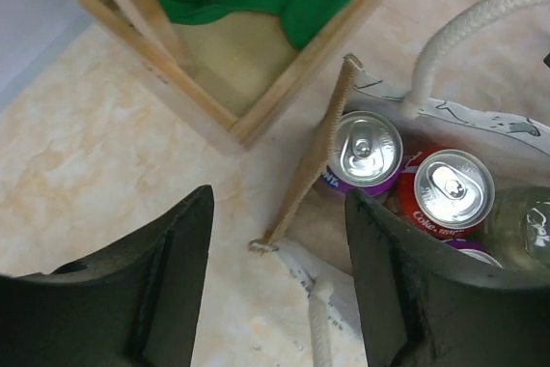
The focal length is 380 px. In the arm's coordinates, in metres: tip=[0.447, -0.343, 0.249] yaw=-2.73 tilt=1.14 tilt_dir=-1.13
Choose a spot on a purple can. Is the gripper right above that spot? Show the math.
Purple can: at (369, 150)
Where the gripper would land: (299, 231)
Gap right in the image ≈ 0.053 m
Gap up in the image ≈ 0.048 m
Image right, in the arm's axes = (cos(yaw), sin(yaw)) = (cos(-2.73), sin(-2.73)) = (-0.916, -0.400)
Image up, in the arm's axes = (-sin(yaw), cos(yaw)) = (0.400, -0.916)
Move = gap right * image right + gap up * image up = 0.053 * (-0.916, -0.400) + 0.048 * (0.400, -0.916) = (-0.029, -0.065) m
Goal = tip + move = (0.447, -0.343) + (-0.029, -0.065) = (0.418, -0.408) m
Distance to move = sqrt((-0.029)^2 + (-0.065)^2) = 0.071 m
Lined up (within 0.02 m)? 0.071 >= 0.02, so no
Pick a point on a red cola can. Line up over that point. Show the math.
Red cola can: at (453, 190)
Where the gripper would land: (299, 231)
Gap right in the image ≈ 0.108 m
Gap up in the image ≈ 0.019 m
Image right, in the arm's axes = (cos(yaw), sin(yaw)) = (cos(-2.73), sin(-2.73)) = (-0.916, -0.400)
Image up, in the arm's axes = (-sin(yaw), cos(yaw)) = (0.400, -0.916)
Move = gap right * image right + gap up * image up = 0.108 * (-0.916, -0.400) + 0.019 * (0.400, -0.916) = (-0.091, -0.061) m
Goal = tip + move = (0.447, -0.343) + (-0.091, -0.061) = (0.356, -0.404) m
Distance to move = sqrt((-0.091)^2 + (-0.061)^2) = 0.110 m
Lined up before the move (within 0.02 m)? 0.110 >= 0.02, so no
